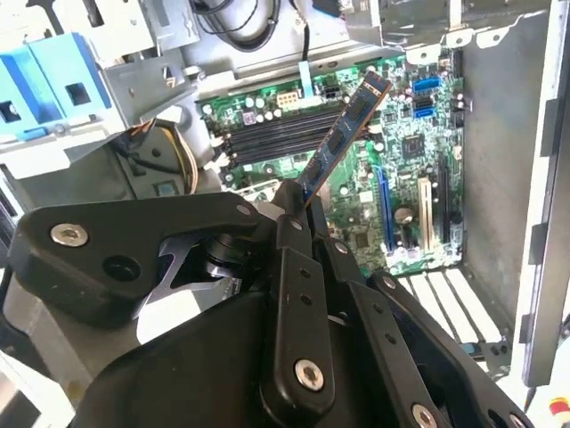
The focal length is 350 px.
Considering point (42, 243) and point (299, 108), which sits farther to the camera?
point (299, 108)

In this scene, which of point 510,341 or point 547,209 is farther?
point 510,341

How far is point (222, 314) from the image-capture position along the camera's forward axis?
0.076 metres

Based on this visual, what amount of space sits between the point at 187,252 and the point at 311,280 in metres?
0.034

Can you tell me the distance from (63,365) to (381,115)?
327 mm

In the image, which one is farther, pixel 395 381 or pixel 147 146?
pixel 147 146

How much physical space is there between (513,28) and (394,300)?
0.232m

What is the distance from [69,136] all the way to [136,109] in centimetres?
4.2

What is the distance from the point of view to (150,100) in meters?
0.241

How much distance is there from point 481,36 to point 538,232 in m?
0.125

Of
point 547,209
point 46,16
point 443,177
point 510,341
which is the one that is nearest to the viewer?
point 46,16

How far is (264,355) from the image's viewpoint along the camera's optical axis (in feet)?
0.223

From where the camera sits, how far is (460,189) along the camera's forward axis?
36.9 cm

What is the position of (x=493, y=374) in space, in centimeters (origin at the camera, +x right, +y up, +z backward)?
(17.4, -13.3, -28.9)

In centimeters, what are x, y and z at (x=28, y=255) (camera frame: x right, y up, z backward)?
(-4.7, -0.8, -6.3)

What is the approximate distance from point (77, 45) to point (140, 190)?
233 mm

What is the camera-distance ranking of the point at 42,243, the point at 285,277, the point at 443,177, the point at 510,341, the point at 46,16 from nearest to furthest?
the point at 42,243
the point at 285,277
the point at 46,16
the point at 510,341
the point at 443,177

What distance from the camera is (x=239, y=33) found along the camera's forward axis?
1.048ft

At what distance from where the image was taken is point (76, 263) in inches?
2.56

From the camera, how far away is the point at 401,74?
12.53 inches

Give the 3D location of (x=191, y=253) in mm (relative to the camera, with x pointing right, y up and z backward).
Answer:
(-27, -12, -104)

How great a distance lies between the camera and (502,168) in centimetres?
28.7

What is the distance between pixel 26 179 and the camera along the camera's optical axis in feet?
0.768
